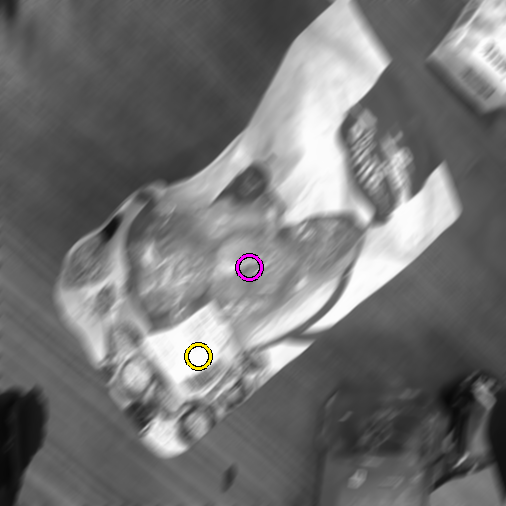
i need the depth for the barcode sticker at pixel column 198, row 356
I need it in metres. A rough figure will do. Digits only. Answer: 0.23
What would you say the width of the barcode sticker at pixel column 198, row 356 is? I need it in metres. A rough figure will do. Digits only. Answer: 0.04
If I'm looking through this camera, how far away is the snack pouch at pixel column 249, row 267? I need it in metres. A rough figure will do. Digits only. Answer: 0.22
